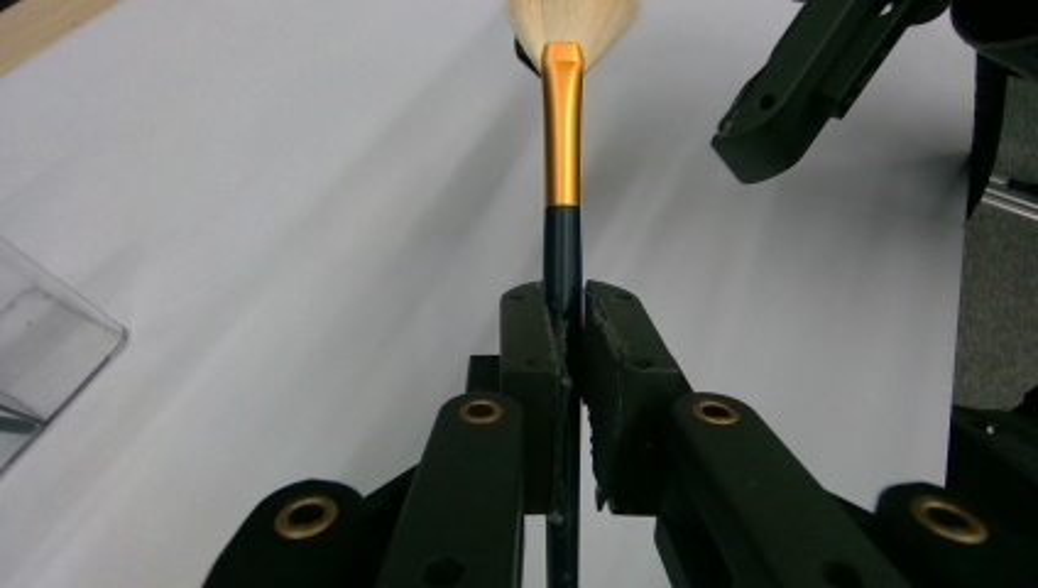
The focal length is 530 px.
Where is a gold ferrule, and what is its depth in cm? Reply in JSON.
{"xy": [559, 57], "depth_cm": 9.5}
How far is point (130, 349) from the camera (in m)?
0.217
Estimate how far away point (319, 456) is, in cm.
19.7
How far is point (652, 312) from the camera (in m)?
0.231
